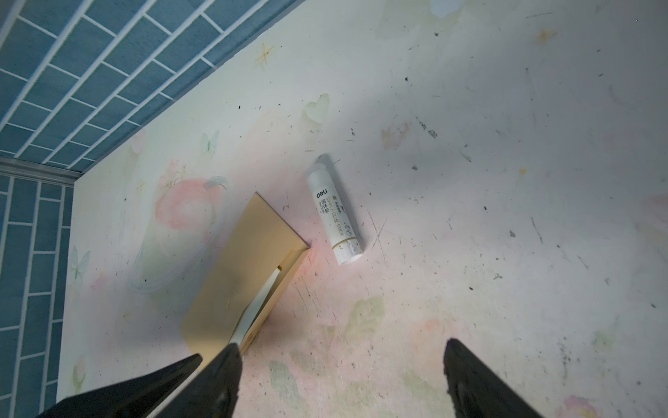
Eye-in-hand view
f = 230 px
**During a left-to-right gripper sweep in the camera's view, is the envelope reached before or after the gripper's present spot?**
before

**Would a rightward sideways sweep of the gripper, in the camera's view, be the direction that could clip the envelope?**
no

